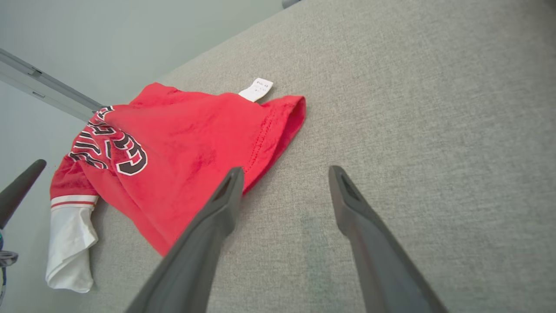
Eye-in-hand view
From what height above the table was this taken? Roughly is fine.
15 centimetres

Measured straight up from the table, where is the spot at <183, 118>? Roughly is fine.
3 centimetres

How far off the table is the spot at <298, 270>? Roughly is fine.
0 centimetres

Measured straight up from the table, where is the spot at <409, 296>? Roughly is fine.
8 centimetres

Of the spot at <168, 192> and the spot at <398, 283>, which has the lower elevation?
The spot at <168, 192>

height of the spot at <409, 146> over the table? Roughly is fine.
0 centimetres

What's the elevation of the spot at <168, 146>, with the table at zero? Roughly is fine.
3 centimetres

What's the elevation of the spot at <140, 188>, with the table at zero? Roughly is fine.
3 centimetres

